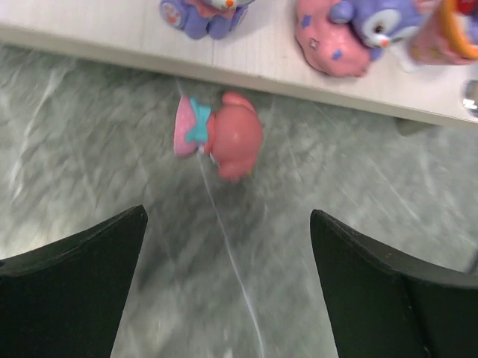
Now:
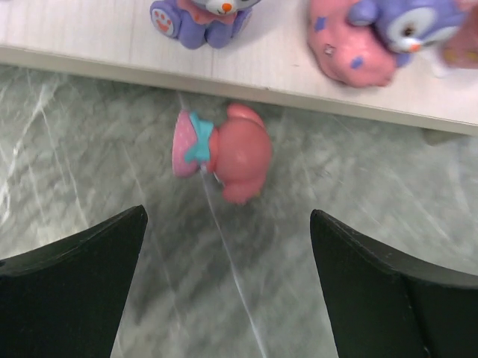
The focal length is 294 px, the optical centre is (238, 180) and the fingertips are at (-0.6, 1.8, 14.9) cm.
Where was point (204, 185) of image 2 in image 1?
[201, 166]
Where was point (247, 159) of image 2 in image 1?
[240, 141]
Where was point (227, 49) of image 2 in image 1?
[226, 41]
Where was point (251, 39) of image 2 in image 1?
[246, 33]
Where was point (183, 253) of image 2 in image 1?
[182, 227]
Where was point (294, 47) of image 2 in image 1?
[283, 41]
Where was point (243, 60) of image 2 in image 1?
[239, 51]
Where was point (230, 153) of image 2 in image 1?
[225, 135]
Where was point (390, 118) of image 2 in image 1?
[367, 107]
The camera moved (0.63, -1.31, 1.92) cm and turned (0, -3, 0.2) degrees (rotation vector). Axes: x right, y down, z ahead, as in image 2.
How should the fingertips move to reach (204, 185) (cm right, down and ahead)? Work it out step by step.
Match in image 1: (201, 166)
Lens distortion: small
With the camera's turn undone = (201, 166) rotated by (0, 3, -0.2) degrees = (217, 166)
Disparity in y = 166 - 185 = -19 px
Pixels from centre = 166 - 180 = -14 px
Depth = (focal length × move down - pixels from centre × move ahead) / disparity = (294 × (-1.31) - (-14) × 1.92) / (-19) = (-385.14 - (-26.88)) / (-19) = -358.26 / (-19) = 18.9 cm
Right of the camera = (x - centre x) × depth / focal length = (204 - 238) × 18.9 / 294 = -2.2 cm
Down from the camera = (y - centre y) × depth / focal length = (185 - 180) × 18.9 / 294 = 0.3 cm
From the fingertips = (right, down, depth) - fingertips = (-2.2, 0.3, 18.9) - (-0.6, 1.8, 14.9) = (-1.6, -1.5, 4.0) cm
Is that point where the fingertips would close? no
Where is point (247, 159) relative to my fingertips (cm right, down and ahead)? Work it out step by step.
Match in image 1: (240, 141)
Lens distortion: small
With the camera's turn undone = (240, 141) rotated by (0, 3, -0.2) degrees = (255, 141)
Disparity in y = 141 - 159 = -18 px
Pixels from centre = 141 - 180 = -39 px
Depth = (focal length × move down - pixels from centre × move ahead) / disparity = (294 × (-1.31) - (-39) × 1.92) / (-18) = (-385.14 - (-74.88)) / (-18) = -310.26 / (-18) = 17.2 cm
Right of the camera = (x - centre x) × depth / focal length = (247 - 238) × 17.2 / 294 = 0.5 cm
Down from the camera = (y - centre y) × depth / focal length = (159 - 180) × 17.2 / 294 = -1.2 cm
From the fingertips = (right, down, depth) - fingertips = (0.5, -1.2, 17.2) - (-0.6, 1.8, 14.9) = (1.1, -3.0, 2.3) cm
Is that point where the fingertips would close? no
